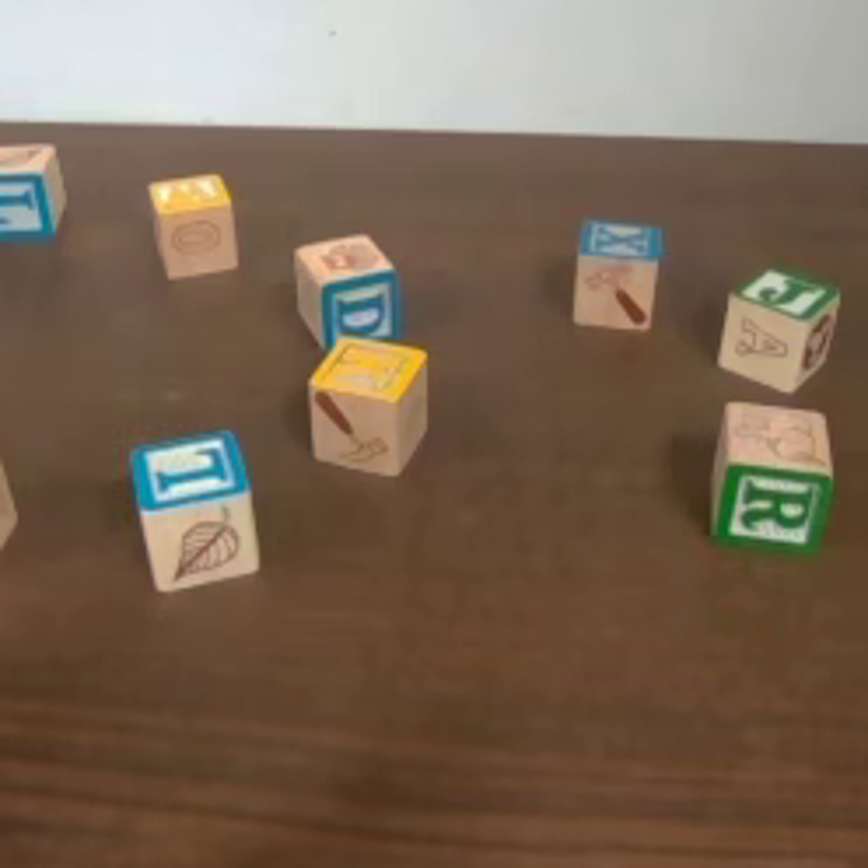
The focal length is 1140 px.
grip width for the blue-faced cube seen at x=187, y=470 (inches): 1.2
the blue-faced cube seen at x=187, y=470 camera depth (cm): 32.0
